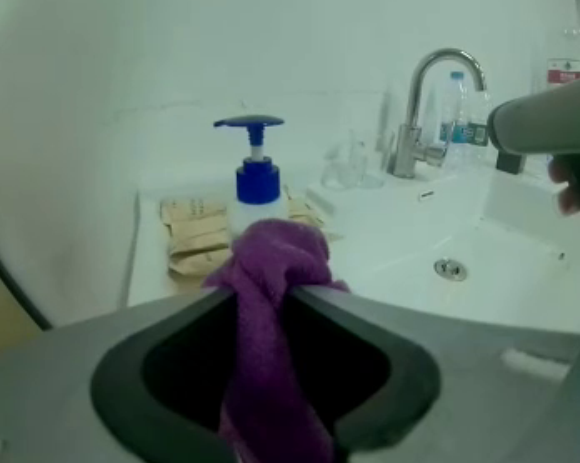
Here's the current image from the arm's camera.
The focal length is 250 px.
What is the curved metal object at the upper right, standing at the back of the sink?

A faucet

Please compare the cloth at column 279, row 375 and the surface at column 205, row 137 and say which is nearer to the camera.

cloth at column 279, row 375

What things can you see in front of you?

A purple cloth, a pump bottle with a blue top, brown paper packets, clear glassware, a faucet, a white sink and plastic bottles.

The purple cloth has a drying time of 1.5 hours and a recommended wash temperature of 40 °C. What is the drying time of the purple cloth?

1.5 hours

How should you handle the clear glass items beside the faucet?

Grip gently; they may break

